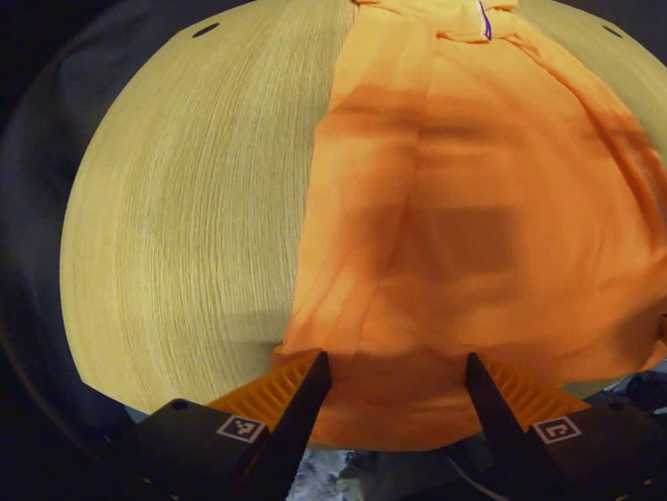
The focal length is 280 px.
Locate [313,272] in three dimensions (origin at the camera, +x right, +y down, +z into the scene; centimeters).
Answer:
(-1.2, 1.5, 15.9)

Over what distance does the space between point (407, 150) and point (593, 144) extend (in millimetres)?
167

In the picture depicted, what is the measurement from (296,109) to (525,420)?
25.5cm

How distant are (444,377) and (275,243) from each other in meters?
0.14

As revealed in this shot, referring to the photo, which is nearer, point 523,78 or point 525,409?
point 525,409

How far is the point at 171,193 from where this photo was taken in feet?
0.67

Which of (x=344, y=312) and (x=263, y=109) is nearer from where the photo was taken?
(x=344, y=312)

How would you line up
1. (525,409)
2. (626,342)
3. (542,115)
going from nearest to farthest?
(525,409) → (626,342) → (542,115)

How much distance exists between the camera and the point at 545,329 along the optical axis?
0.12 meters

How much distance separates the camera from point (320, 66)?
204 mm

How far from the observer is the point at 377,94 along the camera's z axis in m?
0.18

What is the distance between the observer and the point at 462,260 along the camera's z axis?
0.14 meters

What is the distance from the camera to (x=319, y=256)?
0.529ft

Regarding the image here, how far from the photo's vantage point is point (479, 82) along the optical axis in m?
0.17

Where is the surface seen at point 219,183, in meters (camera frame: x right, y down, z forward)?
(-0.089, -0.055, 0.192)

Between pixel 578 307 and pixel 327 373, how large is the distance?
0.16 m

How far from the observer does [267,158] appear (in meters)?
0.19

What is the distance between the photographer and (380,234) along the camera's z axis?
0.510 ft

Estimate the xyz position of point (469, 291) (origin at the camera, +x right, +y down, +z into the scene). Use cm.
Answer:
(7.5, 2.7, 13.9)

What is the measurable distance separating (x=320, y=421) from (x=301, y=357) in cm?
5.1

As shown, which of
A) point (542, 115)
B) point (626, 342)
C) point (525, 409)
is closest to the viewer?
point (525, 409)

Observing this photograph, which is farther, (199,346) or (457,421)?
(199,346)

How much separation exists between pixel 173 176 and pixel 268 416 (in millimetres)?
220
